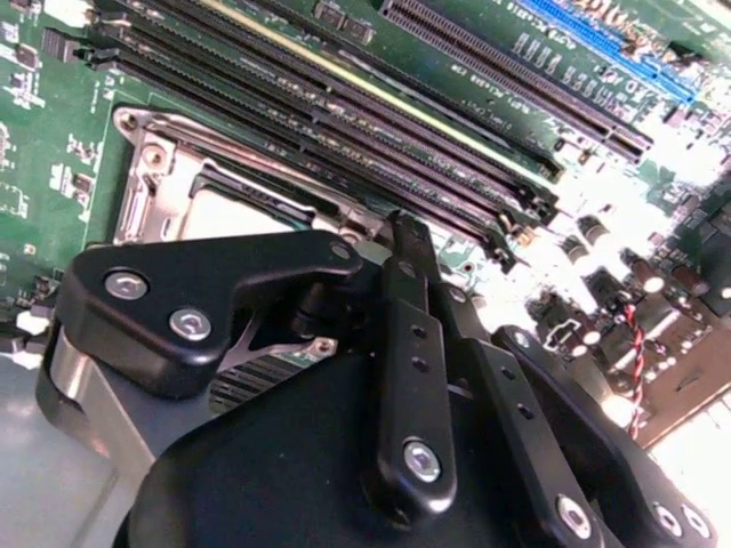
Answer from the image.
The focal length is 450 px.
What distance is the spot at pixel (537, 200) from the camera at? Use a full sentence.
Along the camera's viewing axis, the spot at pixel (537, 200) is 5.4 inches out.

What distance is the spot at pixel (95, 291) from the camera at? Use a full sentence.
Along the camera's viewing axis, the spot at pixel (95, 291) is 2.8 inches out.

What distance is the spot at pixel (560, 152) from the camera at? Use a full sentence.
Along the camera's viewing axis, the spot at pixel (560, 152) is 5.7 inches out.

What distance is the spot at pixel (671, 191) from the camera at? Use a full sentence.
Along the camera's viewing axis, the spot at pixel (671, 191) is 5.9 inches out.

What distance is the spot at pixel (490, 220) from the camera at? Use a full sentence.
Along the camera's viewing axis, the spot at pixel (490, 220) is 6.1 inches out.

What distance is the spot at pixel (64, 496) from the camera at? Use a full sentence.
Along the camera's viewing axis, the spot at pixel (64, 496) is 6.4 inches out.

Where along the depth axis is the spot at pixel (713, 264), counting from the camera? Use a full sentence.
The range from the camera to the spot at pixel (713, 264) is 6.3 inches.

Determine the distance from the spot at pixel (671, 191) to the spot at pixel (64, 496). Reply in plain English.
Straight-line distance, the spot at pixel (671, 191) to the spot at pixel (64, 496): 9.4 inches.

